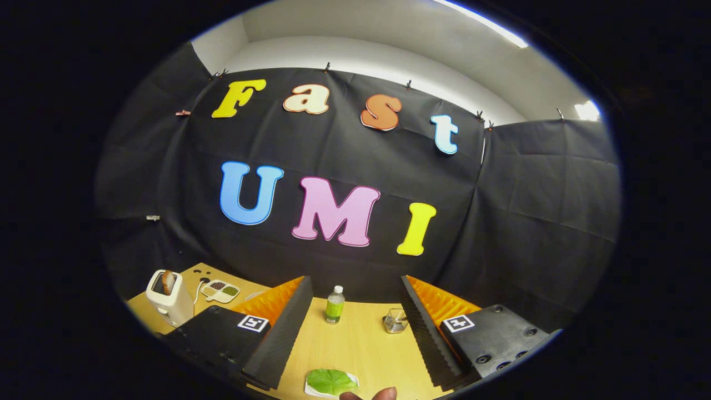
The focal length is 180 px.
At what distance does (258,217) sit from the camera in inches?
29.64

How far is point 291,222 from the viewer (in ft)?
2.558

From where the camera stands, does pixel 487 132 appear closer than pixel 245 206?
No

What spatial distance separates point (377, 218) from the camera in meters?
0.838

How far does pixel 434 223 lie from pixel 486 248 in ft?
1.140

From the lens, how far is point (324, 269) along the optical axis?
808mm

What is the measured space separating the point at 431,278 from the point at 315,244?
672 millimetres

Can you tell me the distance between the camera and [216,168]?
2.316 feet

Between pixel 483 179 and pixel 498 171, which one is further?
pixel 483 179

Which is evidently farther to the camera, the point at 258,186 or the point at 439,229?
the point at 439,229

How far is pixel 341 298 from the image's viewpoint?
554mm

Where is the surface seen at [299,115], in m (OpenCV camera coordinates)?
(-0.308, -0.530, 0.777)

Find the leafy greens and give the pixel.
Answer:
(331,381)

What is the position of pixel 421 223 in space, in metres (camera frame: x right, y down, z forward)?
(0.308, 0.095, 0.878)

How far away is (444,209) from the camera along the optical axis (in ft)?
2.948

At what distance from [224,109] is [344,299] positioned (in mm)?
1309

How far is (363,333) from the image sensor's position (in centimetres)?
51.7

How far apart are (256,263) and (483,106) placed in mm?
2069
